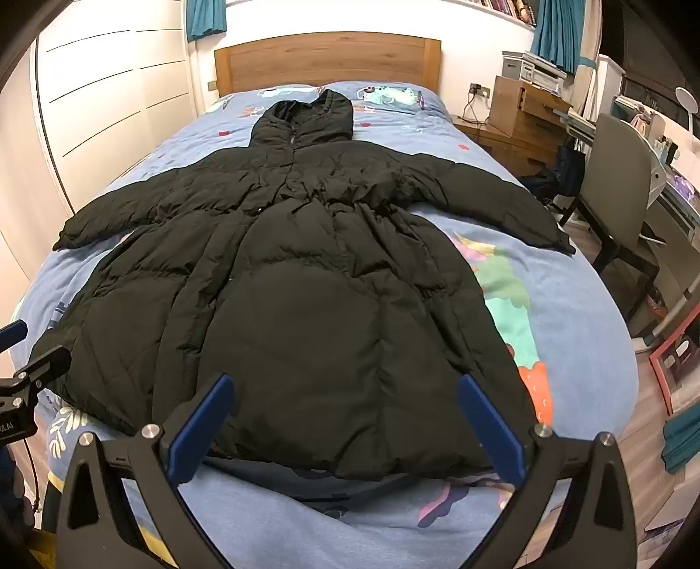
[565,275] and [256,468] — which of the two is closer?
[256,468]

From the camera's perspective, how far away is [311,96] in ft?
3.663

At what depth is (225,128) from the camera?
887 mm

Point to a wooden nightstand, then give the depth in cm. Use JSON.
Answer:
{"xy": [524, 117], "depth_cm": 117.5}

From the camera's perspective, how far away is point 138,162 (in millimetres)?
1089

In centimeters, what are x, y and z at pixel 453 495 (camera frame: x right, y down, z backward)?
(9.1, 17.1, -16.9)

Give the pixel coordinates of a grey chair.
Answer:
(616, 184)

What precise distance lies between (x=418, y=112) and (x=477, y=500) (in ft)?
4.914

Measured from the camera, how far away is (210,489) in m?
0.179

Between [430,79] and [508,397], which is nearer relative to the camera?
[508,397]

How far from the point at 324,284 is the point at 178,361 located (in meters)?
0.148

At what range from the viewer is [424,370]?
0.605ft

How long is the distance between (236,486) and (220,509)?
0.102 feet

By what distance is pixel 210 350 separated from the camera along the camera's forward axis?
198 millimetres

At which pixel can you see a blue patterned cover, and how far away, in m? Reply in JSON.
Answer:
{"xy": [547, 307], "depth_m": 0.297}

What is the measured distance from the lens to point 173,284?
0.830 feet

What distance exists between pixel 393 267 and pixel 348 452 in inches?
7.09

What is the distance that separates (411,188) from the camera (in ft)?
1.308

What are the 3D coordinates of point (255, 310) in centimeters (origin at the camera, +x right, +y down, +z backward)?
(-7.3, 1.2, -21.0)

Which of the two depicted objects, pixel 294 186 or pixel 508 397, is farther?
pixel 294 186
